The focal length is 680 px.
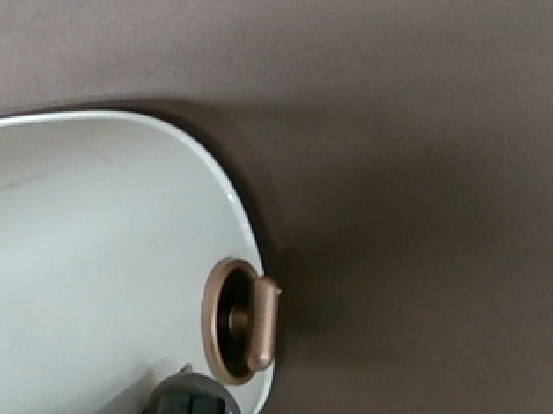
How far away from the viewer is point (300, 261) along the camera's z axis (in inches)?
9.62

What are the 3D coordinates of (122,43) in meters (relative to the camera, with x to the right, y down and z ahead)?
(-0.055, -0.059, 0.239)

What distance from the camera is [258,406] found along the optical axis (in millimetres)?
247

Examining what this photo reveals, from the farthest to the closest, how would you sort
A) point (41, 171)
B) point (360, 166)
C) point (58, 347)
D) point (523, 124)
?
1. point (360, 166)
2. point (523, 124)
3. point (41, 171)
4. point (58, 347)

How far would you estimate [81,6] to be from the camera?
24.0 cm

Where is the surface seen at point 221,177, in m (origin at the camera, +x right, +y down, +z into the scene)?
(-0.018, -0.010, 0.223)

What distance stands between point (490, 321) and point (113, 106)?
15.3cm

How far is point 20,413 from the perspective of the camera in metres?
0.136

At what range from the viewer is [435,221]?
0.729 feet

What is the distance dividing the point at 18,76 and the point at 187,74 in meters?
0.074

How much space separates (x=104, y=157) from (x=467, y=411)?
0.152 metres

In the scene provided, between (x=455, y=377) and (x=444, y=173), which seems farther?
(x=455, y=377)

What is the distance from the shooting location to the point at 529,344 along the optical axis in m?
0.225

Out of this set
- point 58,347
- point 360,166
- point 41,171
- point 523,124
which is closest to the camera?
point 58,347

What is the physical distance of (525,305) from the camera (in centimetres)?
22.1

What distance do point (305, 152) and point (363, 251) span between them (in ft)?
0.129

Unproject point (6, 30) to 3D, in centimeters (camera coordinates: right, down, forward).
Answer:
(-10.4, -6.8, 25.5)

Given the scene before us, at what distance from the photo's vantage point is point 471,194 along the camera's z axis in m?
0.216

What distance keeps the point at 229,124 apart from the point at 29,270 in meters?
0.103

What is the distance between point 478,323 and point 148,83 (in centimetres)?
14.0

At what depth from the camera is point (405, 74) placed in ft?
0.689

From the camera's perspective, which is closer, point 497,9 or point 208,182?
point 497,9
